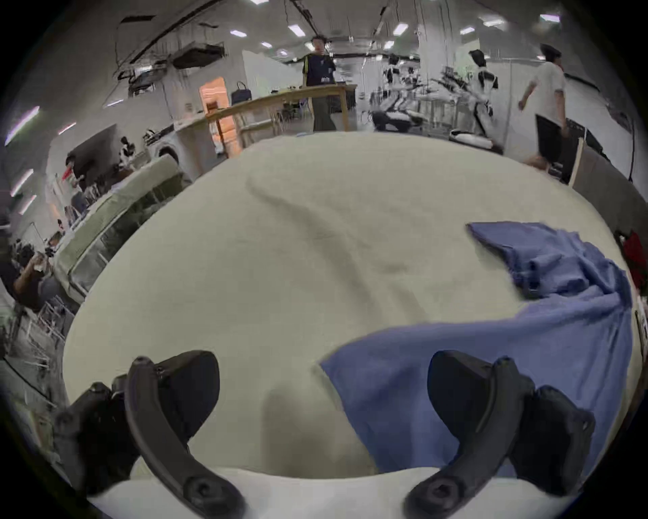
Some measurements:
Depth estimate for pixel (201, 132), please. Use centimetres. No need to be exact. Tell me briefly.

About 158 centimetres.

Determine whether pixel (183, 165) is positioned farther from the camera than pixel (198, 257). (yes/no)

yes

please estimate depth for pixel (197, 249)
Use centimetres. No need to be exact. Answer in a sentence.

I'd estimate 25 centimetres.

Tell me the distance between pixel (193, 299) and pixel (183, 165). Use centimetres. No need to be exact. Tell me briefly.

About 225 centimetres, straight-line.

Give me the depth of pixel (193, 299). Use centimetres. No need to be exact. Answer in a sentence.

Its depth is about 19 centimetres.

